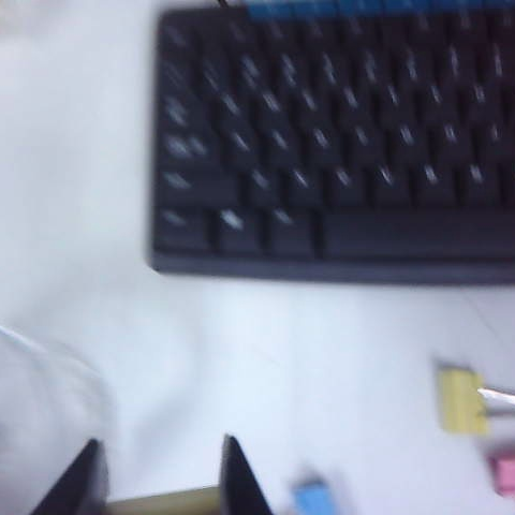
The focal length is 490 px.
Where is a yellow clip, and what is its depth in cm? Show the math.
Location: (464, 410)
Endpoints: (461, 369), (466, 433)
Size in the image = √((466 - 461)² + (433 - 369)²) = 64 px
Physical size ≈ 2.7 cm
Depth = focal length · physical size / size in the image = 490 · 2.7 / 64 = 20.7 cm
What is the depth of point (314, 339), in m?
0.227
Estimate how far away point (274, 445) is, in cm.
21.6
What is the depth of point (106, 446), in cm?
22.5
